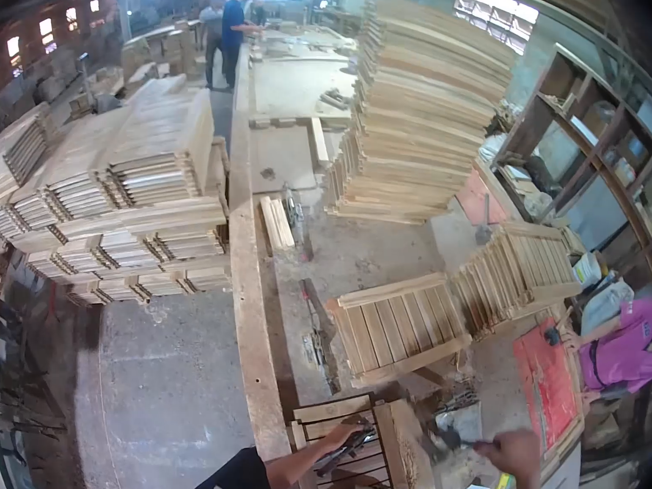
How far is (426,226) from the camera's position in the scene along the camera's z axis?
113.7 cm

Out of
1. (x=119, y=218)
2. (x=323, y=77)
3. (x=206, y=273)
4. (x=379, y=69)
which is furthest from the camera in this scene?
(x=323, y=77)

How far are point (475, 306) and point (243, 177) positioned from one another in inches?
43.26

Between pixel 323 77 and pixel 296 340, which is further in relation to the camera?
pixel 323 77

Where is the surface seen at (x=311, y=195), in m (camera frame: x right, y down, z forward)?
(-0.063, -0.208, 1.102)

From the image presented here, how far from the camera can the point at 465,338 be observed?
0.82 m

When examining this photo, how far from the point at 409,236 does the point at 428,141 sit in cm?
44.6

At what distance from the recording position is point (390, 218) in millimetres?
1077

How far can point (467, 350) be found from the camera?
0.81m

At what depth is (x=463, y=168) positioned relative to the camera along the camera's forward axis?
2.788 feet

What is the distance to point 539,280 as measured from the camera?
0.69 m

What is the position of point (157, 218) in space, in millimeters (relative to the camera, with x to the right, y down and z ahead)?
(-617, -96, 807)

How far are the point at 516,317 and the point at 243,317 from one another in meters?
0.92

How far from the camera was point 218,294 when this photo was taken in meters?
1.54

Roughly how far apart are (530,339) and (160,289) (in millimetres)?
1944

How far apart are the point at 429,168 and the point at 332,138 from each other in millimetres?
744

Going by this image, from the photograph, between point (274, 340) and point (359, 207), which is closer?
point (274, 340)

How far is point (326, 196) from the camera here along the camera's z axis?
44.07 inches

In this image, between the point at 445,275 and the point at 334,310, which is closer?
the point at 334,310

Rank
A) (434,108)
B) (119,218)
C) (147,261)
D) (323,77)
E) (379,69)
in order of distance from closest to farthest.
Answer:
1. (379,69)
2. (434,108)
3. (119,218)
4. (147,261)
5. (323,77)

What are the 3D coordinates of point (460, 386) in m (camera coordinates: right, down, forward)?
(0.486, 0.501, 0.739)

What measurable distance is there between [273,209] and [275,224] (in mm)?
77

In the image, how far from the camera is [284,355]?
0.74 m
